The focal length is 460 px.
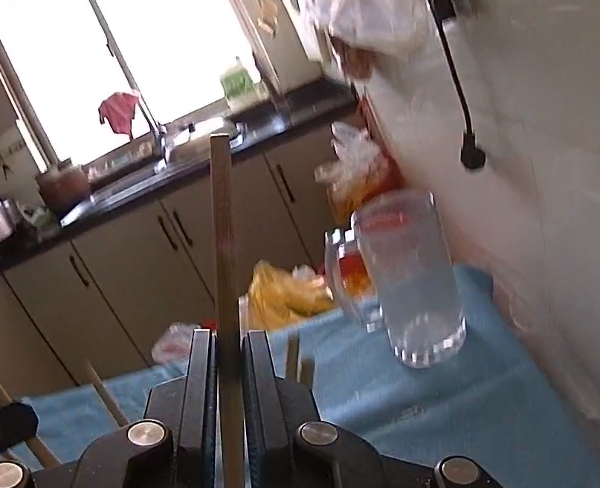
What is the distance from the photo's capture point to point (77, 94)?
6.064 ft

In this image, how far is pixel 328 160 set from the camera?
1420 millimetres

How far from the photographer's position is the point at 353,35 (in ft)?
1.84

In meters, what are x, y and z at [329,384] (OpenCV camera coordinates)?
(0.033, 0.143, 0.452)

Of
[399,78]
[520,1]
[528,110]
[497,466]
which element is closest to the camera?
[497,466]

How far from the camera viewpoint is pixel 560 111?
36.8 cm

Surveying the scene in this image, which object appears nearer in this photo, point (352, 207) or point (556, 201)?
point (556, 201)

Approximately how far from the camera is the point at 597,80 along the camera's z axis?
292 millimetres

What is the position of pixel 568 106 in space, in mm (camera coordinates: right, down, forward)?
(250, -118, 351)

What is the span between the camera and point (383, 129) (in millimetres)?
1174

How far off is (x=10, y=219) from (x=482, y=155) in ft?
5.65

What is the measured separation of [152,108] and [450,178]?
4.973ft

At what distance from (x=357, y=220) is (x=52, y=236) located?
54.18 inches

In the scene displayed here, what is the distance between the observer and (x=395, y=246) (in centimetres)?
38.6

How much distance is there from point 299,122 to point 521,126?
0.98 metres

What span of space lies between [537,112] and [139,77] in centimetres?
182.6

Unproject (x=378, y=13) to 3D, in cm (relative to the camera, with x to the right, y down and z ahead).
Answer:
(11.2, -29.6, 53.8)

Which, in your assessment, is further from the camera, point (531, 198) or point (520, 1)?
point (531, 198)

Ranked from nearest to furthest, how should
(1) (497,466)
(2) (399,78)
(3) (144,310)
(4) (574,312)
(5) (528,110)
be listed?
(1) (497,466) → (5) (528,110) → (4) (574,312) → (2) (399,78) → (3) (144,310)

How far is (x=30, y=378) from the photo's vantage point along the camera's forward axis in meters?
1.43

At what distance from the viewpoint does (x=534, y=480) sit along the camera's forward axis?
26.9 centimetres

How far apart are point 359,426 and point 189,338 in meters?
0.63

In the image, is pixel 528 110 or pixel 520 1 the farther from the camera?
pixel 528 110
